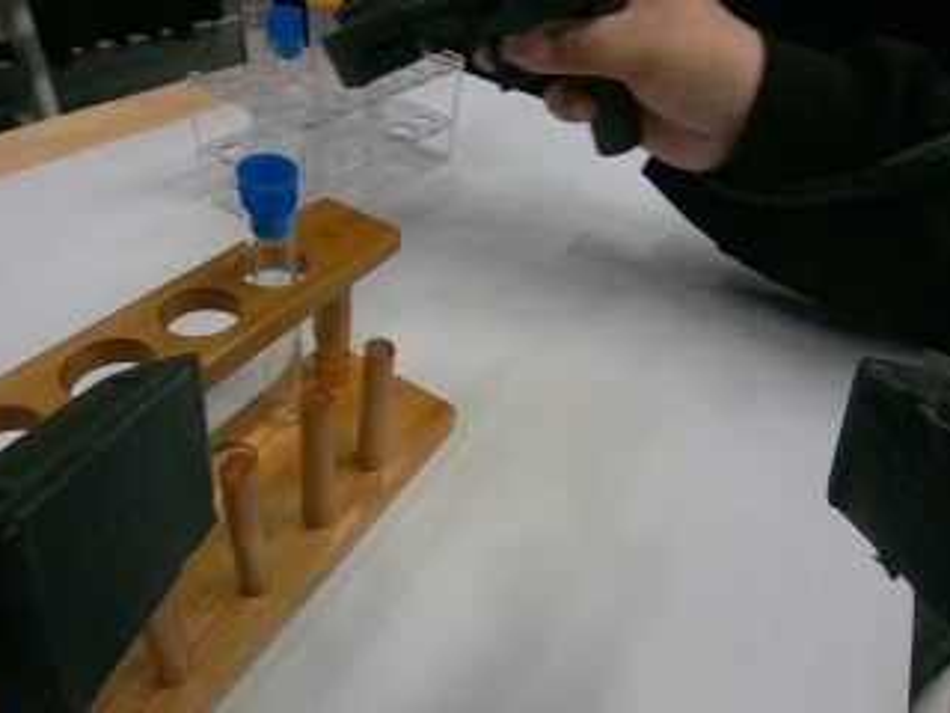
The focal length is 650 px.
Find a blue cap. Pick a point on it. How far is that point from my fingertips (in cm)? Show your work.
Where the fingertips would meet: at (514, 400), depth ≈ 11.4 cm
Blue cap: at (265, 170), depth ≈ 17.6 cm
Forward = object depth − fingertip depth = 17.6 − 11.4 = 6.2 cm
Right of the fingertips ≈ -6.3 cm
Down from the fingertips ≈ -5.9 cm
Total distance = √(forward² + right² + down²) = √(6.2² + (-6.3)² + (-5.9)²) = 10.6 cm
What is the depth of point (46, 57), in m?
2.04
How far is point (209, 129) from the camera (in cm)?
46.9
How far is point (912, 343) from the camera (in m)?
0.37
